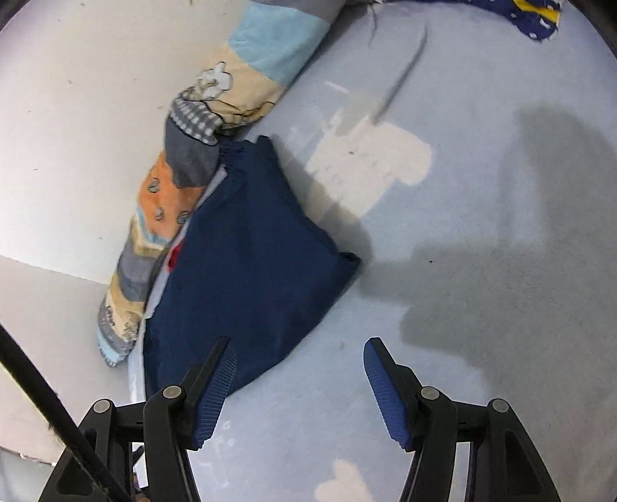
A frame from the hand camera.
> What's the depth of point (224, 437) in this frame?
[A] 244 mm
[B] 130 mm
A
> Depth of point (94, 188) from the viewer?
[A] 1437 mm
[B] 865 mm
B
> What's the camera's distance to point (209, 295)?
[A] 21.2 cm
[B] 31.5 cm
B
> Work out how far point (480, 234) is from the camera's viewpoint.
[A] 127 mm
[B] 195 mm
A
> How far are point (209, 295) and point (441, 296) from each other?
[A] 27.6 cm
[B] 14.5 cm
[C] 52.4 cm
A
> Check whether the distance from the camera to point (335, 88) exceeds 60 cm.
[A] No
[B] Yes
A
